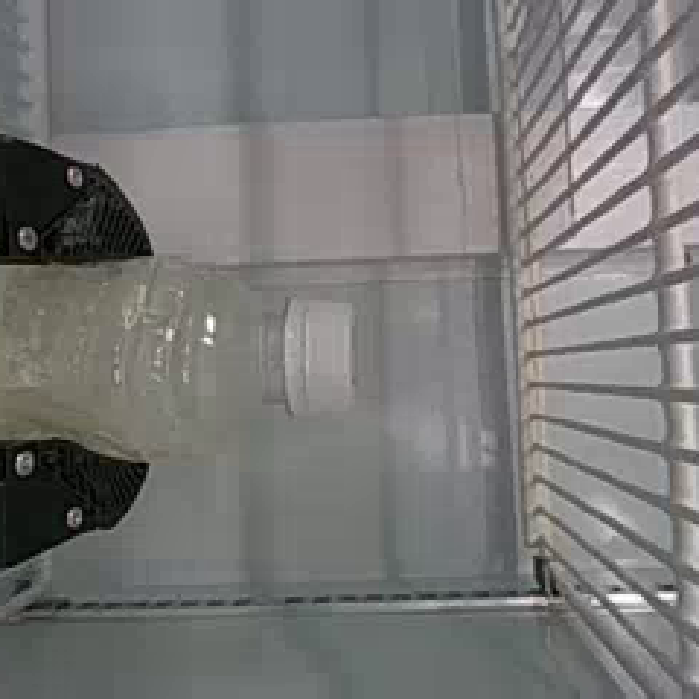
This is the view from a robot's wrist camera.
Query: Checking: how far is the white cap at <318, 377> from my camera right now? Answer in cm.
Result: Around 16.2 cm.
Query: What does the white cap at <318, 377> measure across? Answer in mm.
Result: The white cap at <318, 377>: about 17 mm.
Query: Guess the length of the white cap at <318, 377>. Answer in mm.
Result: Best guess, 29 mm.
